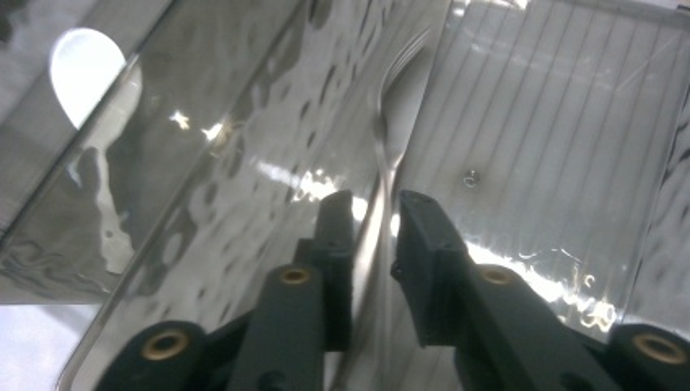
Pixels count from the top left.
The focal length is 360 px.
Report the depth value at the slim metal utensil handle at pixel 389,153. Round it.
7 inches.
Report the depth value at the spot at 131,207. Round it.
6 inches.
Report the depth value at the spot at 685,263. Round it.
5 inches.
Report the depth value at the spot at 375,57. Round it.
8 inches.
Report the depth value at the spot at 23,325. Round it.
7 inches.
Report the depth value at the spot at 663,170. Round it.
6 inches.
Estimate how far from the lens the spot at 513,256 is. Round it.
6 inches.
